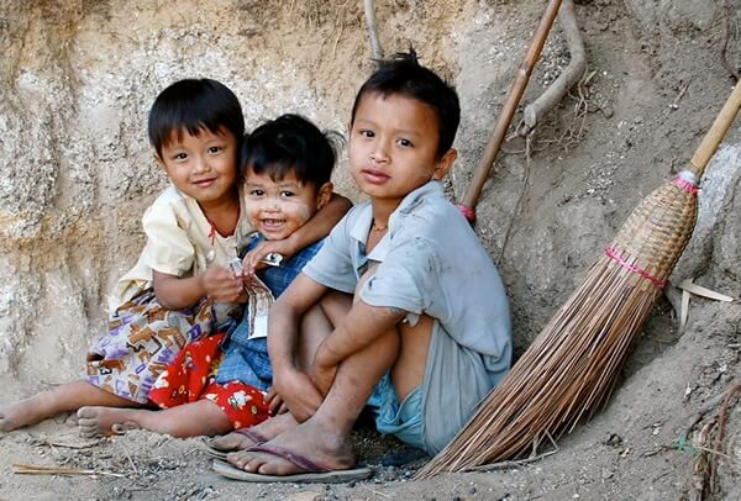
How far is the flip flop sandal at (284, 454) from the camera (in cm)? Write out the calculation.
Edges: (212, 467), (372, 468)
True size ≈ 37.2 cm
Size in pixels = √((372 − 212)² + (468 − 467)²) = 160 px
Focal length ≈ 1130 px
Distance from the camera = focal length × true size / size in pixels = 1130 × 37.2 / 160 = 262.7 cm
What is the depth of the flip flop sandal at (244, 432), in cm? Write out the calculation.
Edges: (206, 452), (262, 434)
True size ≈ 14.7 cm
Size in pixels = √((262 − 206)² + (452 − 434)²) = 59 px
Distance from the camera = focal length × true size / size in pixels = 1130 × 14.7 / 59 = 281.5 cm
